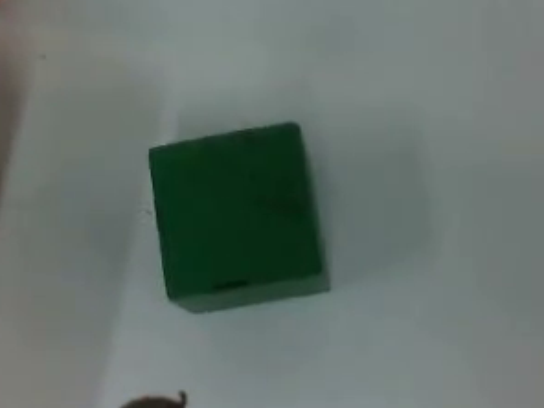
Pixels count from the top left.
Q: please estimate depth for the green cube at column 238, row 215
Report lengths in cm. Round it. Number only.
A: 34
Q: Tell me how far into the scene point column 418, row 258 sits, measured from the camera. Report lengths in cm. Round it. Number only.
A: 38
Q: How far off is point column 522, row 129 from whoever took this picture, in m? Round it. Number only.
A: 0.39
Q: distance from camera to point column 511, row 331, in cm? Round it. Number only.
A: 37
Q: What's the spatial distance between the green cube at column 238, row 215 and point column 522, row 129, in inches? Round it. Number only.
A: 4
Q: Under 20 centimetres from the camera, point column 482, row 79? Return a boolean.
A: False
